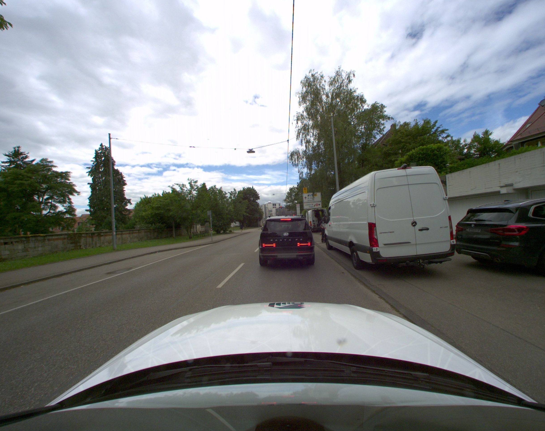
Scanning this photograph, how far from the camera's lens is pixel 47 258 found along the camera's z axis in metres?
12.9

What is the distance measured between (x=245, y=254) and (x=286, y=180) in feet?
56.3

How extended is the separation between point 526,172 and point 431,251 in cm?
714

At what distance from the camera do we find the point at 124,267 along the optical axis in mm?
9652

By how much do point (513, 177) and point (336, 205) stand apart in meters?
7.28

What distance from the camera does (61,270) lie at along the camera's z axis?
9.38 metres

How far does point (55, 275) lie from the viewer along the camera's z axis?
857 centimetres

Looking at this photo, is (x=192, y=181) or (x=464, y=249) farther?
(x=192, y=181)

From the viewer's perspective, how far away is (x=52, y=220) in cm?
4077

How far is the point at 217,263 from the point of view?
832 centimetres

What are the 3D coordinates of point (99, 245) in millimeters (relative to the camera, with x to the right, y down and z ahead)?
(-14258, 2466, 18819)

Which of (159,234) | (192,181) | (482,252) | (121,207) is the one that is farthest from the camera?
(121,207)

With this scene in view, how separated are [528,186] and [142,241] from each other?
97.8 feet

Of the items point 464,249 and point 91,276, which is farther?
point 91,276

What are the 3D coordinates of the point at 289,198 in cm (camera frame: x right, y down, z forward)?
(517, -474, 6371)

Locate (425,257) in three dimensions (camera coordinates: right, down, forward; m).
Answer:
(3.51, 0.95, 4.77)

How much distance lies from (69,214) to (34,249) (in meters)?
39.8

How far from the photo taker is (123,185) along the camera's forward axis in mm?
50516

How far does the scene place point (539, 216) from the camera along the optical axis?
428 cm

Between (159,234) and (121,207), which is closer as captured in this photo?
(159,234)

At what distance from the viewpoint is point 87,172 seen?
47.5 metres

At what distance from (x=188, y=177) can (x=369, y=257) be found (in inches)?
868

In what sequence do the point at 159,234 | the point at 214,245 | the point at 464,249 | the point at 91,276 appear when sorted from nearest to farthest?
the point at 464,249, the point at 91,276, the point at 214,245, the point at 159,234
